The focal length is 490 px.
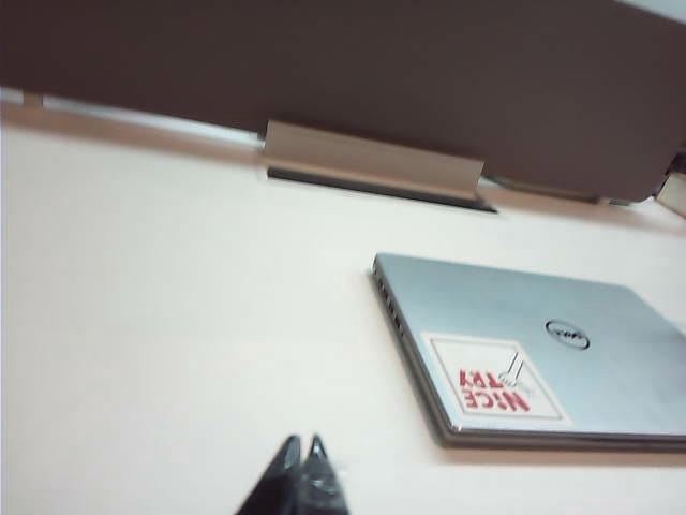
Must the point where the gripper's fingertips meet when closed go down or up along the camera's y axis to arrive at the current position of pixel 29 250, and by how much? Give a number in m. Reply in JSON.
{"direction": "up", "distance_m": 0.045}

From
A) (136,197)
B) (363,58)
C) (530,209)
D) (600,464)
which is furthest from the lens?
(530,209)

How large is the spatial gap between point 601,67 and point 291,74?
1.641 feet

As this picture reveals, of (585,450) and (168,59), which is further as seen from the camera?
(168,59)

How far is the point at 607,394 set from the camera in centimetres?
38.1

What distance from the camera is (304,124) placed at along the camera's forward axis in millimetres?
751

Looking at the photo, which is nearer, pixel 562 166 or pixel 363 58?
pixel 363 58

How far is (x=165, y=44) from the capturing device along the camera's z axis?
2.143 ft

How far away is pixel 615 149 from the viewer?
0.893m

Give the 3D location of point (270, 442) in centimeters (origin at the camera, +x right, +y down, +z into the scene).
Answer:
(-4.8, 10.8, 28.8)

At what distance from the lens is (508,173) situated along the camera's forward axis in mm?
876

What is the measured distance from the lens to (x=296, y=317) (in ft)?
1.318

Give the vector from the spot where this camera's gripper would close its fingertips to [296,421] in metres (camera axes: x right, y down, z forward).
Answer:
(-0.026, 0.064, 0.211)

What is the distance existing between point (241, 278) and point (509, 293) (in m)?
0.263

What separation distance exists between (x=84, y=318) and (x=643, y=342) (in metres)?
0.486

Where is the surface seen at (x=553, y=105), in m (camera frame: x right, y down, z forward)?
(0.335, -0.254, 0.813)

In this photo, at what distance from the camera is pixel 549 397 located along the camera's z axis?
1.176 ft

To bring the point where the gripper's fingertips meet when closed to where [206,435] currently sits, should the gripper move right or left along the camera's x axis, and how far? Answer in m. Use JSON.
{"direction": "left", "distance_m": 0.075}

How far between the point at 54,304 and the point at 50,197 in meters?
0.176

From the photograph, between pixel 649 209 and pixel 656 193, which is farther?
pixel 656 193

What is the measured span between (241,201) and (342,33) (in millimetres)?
296

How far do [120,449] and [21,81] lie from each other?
603 millimetres

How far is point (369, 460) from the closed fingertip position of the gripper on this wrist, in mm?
216

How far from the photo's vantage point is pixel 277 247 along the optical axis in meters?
0.498

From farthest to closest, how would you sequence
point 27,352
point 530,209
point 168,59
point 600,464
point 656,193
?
point 656,193 > point 530,209 > point 168,59 > point 600,464 > point 27,352

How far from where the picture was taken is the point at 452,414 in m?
0.317

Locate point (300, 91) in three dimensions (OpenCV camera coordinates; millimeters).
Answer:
(-76, -247, 721)
